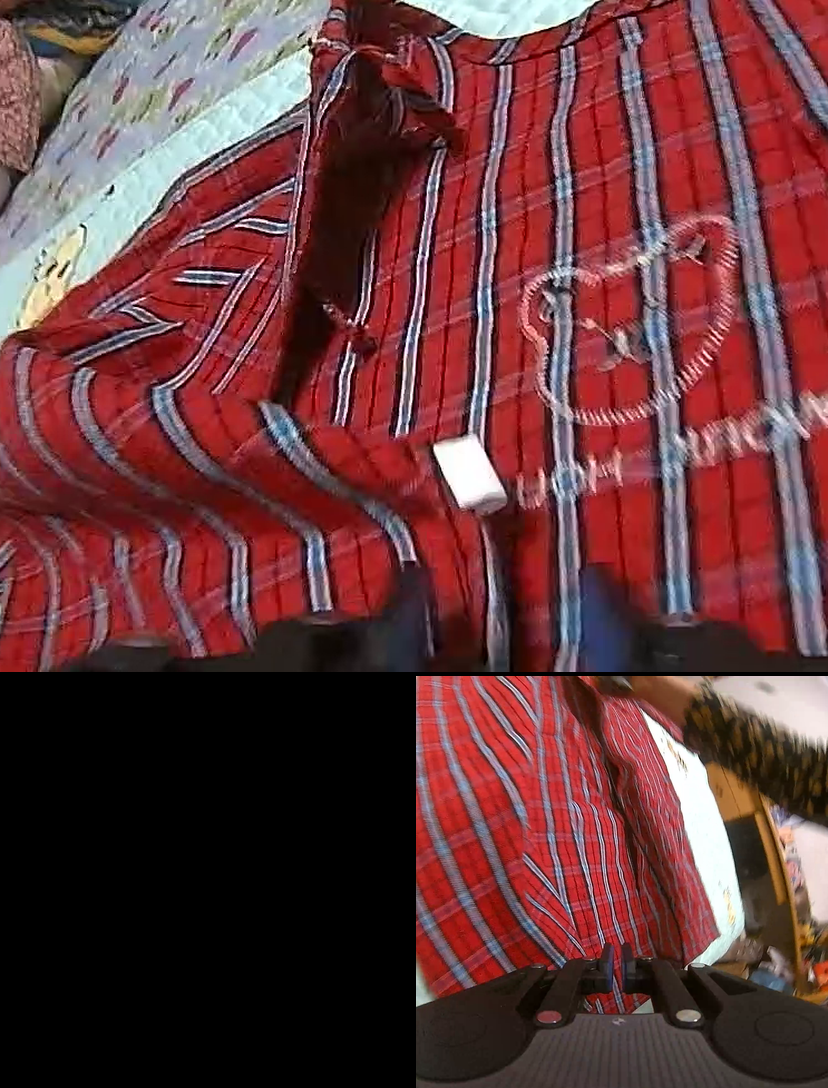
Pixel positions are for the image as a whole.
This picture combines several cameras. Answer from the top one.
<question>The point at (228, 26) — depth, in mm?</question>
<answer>From the viewpoint of this photo, the point at (228, 26) is 601 mm away.</answer>
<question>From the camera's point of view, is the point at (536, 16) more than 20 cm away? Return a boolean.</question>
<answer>true</answer>
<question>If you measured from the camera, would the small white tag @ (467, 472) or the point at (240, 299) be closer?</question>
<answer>Of the small white tag @ (467, 472) and the point at (240, 299), the camera is closer to the small white tag @ (467, 472).</answer>
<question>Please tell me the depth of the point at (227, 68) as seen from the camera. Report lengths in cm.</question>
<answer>The point at (227, 68) appears at a camera distance of 53.0 cm.</answer>
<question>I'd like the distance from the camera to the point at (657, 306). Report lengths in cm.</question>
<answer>The point at (657, 306) sits 17.0 cm from the camera.</answer>
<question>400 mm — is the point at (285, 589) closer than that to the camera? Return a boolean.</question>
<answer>true</answer>
